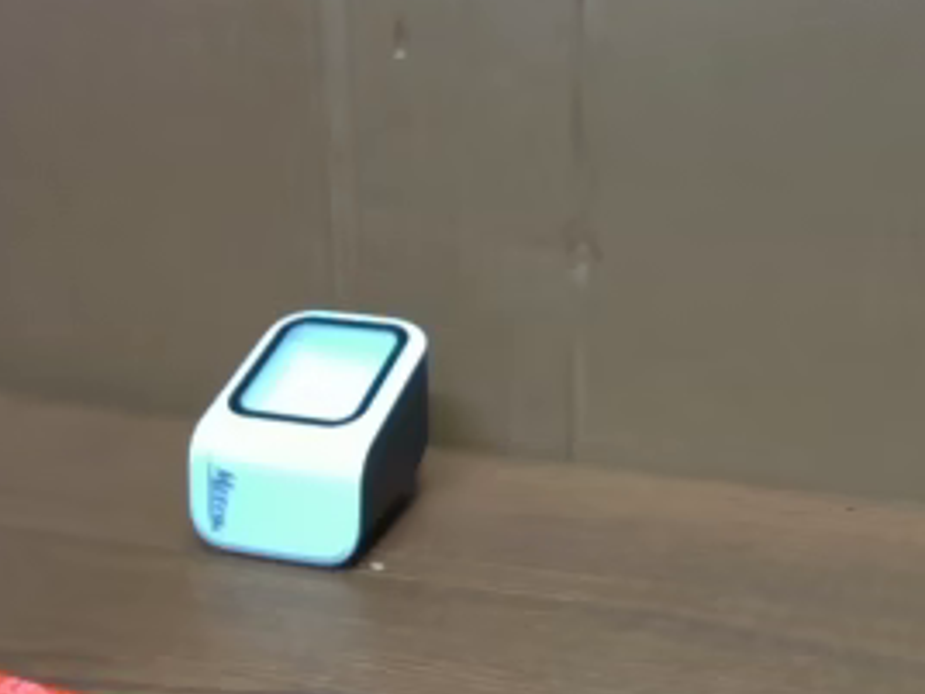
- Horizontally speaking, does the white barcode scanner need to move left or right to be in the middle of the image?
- Right
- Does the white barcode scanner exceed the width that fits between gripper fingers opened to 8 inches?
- Nope
